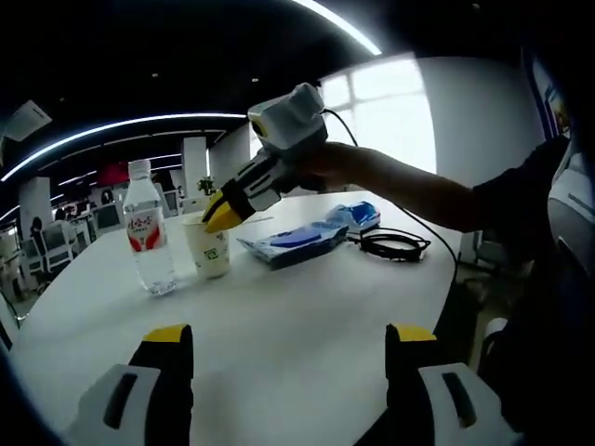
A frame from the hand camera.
I'm trying to figure out how much farther back the spot at column 422, row 166 is than the spot at column 224, row 257. Any idea?

The spot at column 422, row 166 is farther by 65.0 inches.

What's the depth of the spot at column 352, row 117 in this frame?

It's about 97.0 inches away.

From this vantage point, how far off is the spot at column 421, row 314?

6.2 inches from the camera.

So how far away from us is the spot at column 442, row 234 in this picture?

Looks like 15.7 inches.

